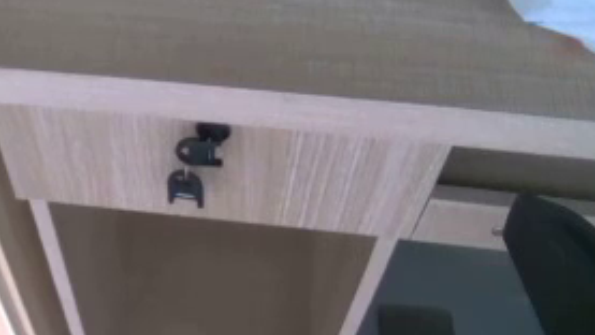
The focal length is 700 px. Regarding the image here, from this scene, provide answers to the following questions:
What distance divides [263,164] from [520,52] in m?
0.165

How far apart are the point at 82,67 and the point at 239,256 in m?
0.645

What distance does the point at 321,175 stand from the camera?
19.06 inches

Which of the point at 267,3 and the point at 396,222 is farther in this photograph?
the point at 396,222

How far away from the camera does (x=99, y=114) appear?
0.440 metres

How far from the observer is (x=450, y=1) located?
477 millimetres

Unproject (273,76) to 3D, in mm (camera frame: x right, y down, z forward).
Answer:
(-15, -51, 415)

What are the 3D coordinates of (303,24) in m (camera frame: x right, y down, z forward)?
(0.001, -0.085, 0.447)

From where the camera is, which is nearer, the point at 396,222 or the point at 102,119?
the point at 102,119

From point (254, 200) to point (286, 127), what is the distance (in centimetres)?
9.6

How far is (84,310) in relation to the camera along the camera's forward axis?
711 mm

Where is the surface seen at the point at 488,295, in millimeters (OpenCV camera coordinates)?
(297, 207, 1186)

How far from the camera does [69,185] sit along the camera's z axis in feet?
1.635

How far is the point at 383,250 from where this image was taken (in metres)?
0.582

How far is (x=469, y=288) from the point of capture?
1190 millimetres

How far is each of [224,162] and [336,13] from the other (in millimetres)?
114

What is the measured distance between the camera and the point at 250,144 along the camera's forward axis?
0.460 m

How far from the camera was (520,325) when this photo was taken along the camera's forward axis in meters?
1.162

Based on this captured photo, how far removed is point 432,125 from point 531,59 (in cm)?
7.5

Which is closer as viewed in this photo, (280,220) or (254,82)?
(254,82)

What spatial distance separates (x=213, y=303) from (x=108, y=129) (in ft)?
1.816
